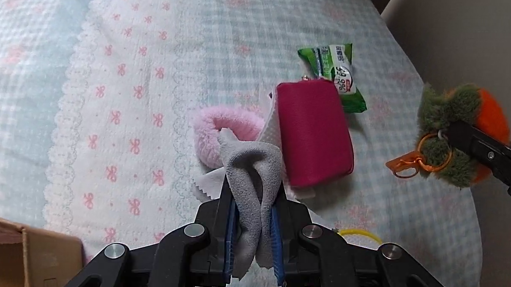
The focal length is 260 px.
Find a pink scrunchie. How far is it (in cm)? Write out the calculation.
Location: (209, 121)
Edges: (195, 149), (246, 109)
Size in the image = √((246 − 195)² + (149 − 109)²) = 65 px
Physical size ≈ 5.7 cm
Depth = focal length × physical size / size in the image = 260 × 5.7 / 65 = 22.8 cm
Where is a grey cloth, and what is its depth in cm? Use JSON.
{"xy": [252, 164], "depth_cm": 9.9}
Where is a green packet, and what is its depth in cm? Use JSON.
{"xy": [329, 62], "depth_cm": 29.9}
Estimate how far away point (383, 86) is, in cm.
35.6
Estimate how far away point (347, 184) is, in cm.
26.6
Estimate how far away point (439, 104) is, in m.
0.14
